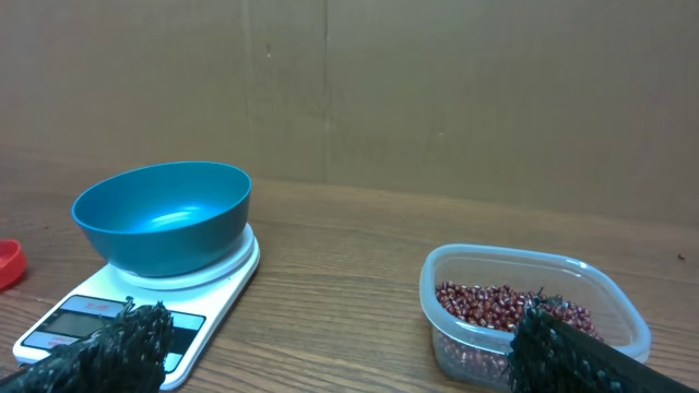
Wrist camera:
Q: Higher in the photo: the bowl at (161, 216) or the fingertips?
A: The bowl at (161, 216)
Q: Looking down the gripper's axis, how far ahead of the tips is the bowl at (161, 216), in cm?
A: 30.2 cm
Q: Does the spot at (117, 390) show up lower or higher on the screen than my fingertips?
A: Lower
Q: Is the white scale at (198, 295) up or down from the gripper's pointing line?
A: Down
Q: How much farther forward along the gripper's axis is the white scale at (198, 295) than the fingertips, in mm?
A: 196 mm
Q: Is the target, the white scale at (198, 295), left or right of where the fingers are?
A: Left
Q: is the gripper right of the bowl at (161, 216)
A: Yes
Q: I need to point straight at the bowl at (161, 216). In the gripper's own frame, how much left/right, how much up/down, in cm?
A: Left by 22.5 cm, then down by 12.9 cm
